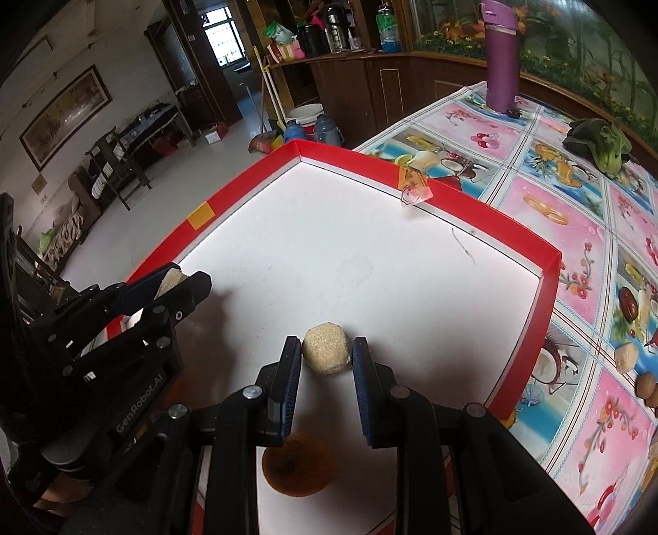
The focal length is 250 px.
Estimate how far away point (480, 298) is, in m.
0.133
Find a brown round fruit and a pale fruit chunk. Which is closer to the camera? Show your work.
Brown round fruit: at (298, 468), depth ≈ 8.3 cm
Pale fruit chunk: at (325, 346), depth ≈ 11.6 cm
Compare the depths: 8.3 < 11.6
Answer: brown round fruit
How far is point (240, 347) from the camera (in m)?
0.147
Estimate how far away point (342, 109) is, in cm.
130.9
